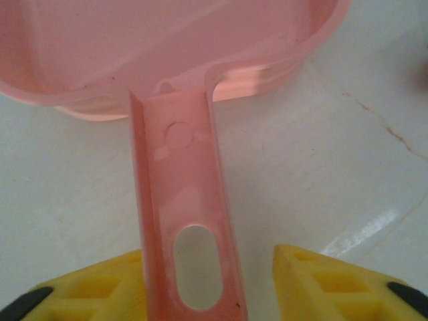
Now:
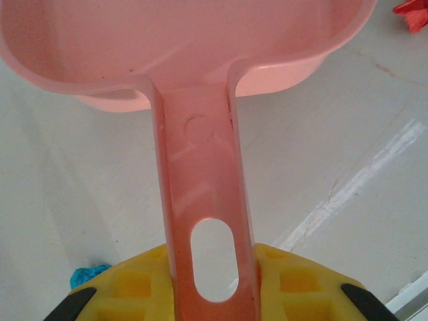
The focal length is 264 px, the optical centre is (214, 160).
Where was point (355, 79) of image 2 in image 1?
[355, 143]
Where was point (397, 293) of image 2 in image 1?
out of view
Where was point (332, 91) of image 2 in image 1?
[319, 153]
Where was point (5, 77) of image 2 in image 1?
out of view
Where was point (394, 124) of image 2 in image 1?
[405, 222]
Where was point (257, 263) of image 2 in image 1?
on the gripper
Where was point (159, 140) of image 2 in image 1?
moved
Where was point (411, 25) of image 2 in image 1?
out of view
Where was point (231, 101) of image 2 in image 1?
moved
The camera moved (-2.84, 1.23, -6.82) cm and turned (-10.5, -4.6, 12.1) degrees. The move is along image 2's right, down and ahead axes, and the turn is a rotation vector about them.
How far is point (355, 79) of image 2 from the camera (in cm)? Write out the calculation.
Match in image 1: (355, 143)
Lens distortion: small
Without the rotation = (355, 143) rotated by (10.5, 4.6, -12.1) degrees = (377, 57)
Shift in x = 377 - 355 = 22 px
Pixels from centre = 377 - 214 = 163 px
Depth = (focal length * move right - pixels from centre * move ahead) / shift = (264 * (-2.84) - 163 * (-6.82)) / 22 = (-749.76 - (-1111.66)) / 22 = 361.9 / 22 = 16.4 cm
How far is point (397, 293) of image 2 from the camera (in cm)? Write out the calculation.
Match in image 1: out of view, so can't triangulate
Depth by eye: about 18.0 cm
